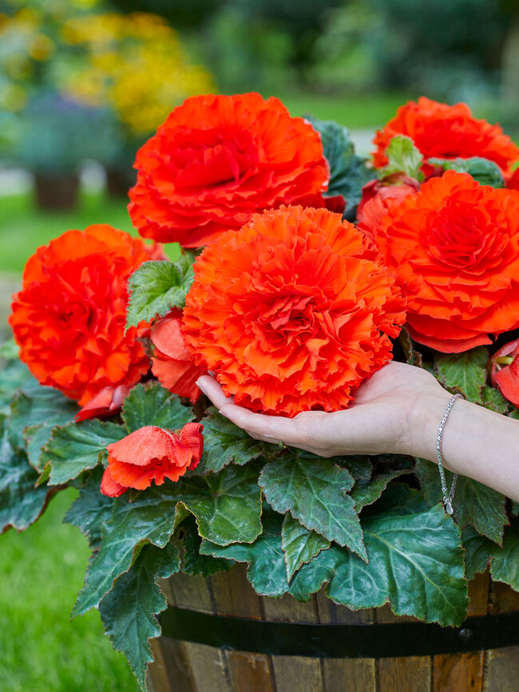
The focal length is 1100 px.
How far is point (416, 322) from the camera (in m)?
0.83
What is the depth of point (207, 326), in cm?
76.9
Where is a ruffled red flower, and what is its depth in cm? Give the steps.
Location: (292, 310)
Opposite edges: (184, 330), (399, 293)
Size in the image = √((399 − 184)² + (330 − 293)²) = 218 px
True size ≈ 15.1 cm
Depth = focal length × true size ÷ size in the image = 1100 × 15.1 ÷ 218 = 76.2 cm
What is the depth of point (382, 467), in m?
0.83
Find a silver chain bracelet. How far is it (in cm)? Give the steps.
Location: (442, 477)
Opposite edges: (447, 512), (455, 394)
Size in the image = √((455 − 447)² + (512 − 394)²) = 118 px
True size ≈ 8.5 cm
Depth = focal length × true size ÷ size in the image = 1100 × 8.5 ÷ 118 = 79.2 cm
